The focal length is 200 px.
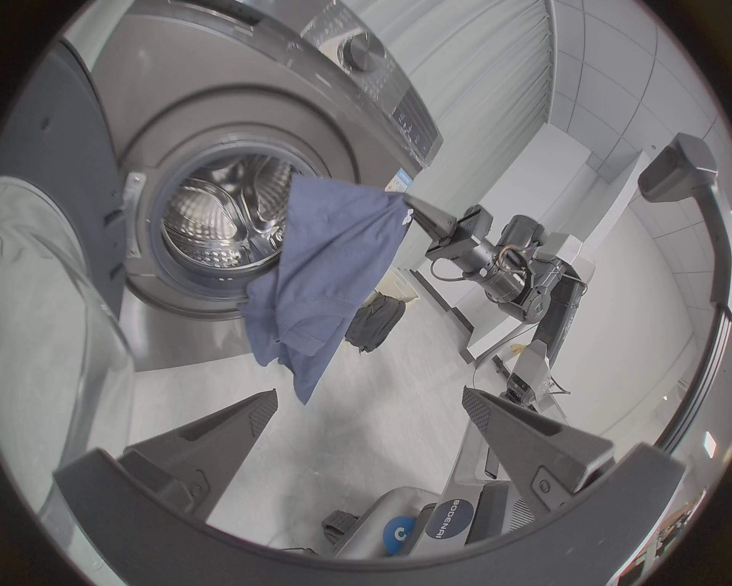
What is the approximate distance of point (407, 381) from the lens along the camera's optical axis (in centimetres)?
107.1

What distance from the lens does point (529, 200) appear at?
1848 millimetres

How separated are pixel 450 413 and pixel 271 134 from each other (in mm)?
1477

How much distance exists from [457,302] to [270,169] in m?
2.602

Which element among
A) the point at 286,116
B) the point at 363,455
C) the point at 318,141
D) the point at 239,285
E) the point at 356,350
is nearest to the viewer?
the point at 286,116

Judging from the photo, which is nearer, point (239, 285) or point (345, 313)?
point (345, 313)

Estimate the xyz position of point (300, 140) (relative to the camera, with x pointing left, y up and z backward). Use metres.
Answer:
(0.098, 0.231, -0.248)

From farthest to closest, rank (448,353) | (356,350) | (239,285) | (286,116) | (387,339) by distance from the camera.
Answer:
1. (448,353)
2. (387,339)
3. (356,350)
4. (239,285)
5. (286,116)

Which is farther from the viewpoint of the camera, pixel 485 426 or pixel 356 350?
pixel 356 350

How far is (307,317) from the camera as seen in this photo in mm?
259

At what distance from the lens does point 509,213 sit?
78.13 inches

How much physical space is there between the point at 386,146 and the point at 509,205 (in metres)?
2.524

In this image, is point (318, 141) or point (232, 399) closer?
point (318, 141)

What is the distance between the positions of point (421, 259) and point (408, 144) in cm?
233.3

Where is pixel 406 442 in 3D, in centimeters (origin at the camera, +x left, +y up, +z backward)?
(-18.6, -67.0, -74.5)

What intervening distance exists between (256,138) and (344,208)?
0.165 metres

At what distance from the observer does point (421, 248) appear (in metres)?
2.307

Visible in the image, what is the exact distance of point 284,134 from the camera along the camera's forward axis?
22.7cm

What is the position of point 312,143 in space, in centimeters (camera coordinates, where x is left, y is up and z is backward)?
(8.2, 23.4, -26.0)

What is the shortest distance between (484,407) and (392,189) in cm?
46.2

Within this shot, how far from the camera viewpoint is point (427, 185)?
140.0 centimetres

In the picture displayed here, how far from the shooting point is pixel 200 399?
418 mm

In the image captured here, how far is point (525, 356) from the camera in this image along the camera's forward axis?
37.1cm
